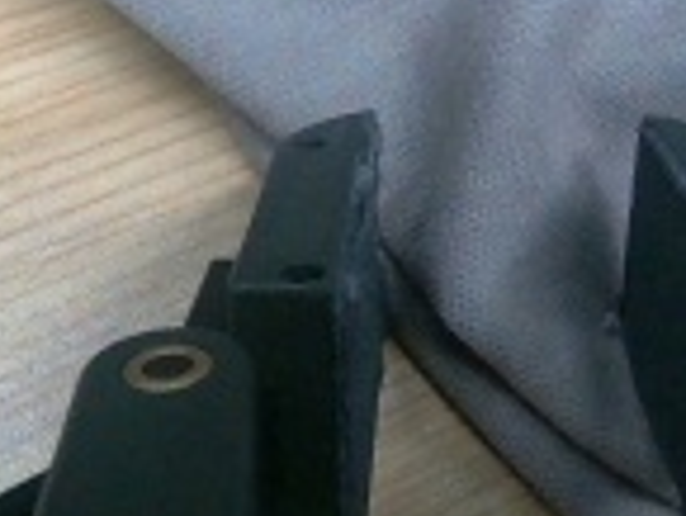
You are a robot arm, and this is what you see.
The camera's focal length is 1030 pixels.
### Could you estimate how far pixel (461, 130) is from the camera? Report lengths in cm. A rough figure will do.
10 cm

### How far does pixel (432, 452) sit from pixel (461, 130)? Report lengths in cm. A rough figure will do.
3 cm

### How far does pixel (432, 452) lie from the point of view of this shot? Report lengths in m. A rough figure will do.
0.10 m

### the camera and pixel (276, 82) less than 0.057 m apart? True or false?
False

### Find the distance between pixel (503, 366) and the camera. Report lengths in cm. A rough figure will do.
9 cm

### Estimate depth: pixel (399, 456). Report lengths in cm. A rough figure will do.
10 cm

